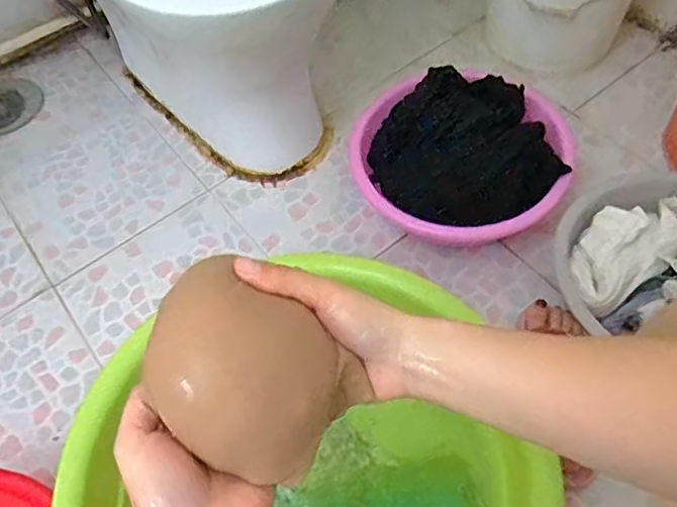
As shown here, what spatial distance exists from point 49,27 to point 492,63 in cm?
90.4

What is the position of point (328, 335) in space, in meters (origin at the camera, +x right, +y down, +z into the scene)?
(-0.006, 0.052, 0.374)

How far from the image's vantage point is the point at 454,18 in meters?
1.14

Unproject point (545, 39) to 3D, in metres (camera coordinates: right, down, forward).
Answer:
(0.355, -0.367, 1.019)

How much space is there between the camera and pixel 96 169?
1069mm

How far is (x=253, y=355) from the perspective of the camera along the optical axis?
34.0 centimetres

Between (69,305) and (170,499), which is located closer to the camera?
(170,499)

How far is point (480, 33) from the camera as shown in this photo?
1.13 m

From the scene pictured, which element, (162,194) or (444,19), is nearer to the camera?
(162,194)

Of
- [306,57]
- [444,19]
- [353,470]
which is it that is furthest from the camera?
[444,19]

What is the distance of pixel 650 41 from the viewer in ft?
3.65

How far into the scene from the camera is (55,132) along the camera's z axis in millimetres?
1128

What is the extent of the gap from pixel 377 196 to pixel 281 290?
534mm

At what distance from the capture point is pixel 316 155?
3.463ft

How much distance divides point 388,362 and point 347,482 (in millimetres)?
336

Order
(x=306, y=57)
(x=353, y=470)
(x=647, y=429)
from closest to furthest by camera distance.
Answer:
(x=647, y=429) < (x=353, y=470) < (x=306, y=57)

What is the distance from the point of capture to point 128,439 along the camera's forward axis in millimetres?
323

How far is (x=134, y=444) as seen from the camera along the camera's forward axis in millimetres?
323

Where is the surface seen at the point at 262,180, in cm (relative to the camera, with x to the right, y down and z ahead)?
(-13.4, -12.8, 104.1)

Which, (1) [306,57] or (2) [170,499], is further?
(1) [306,57]

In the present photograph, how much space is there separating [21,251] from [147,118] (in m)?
0.33

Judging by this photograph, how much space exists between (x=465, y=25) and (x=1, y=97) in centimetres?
92.3

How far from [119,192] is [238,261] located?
2.428ft
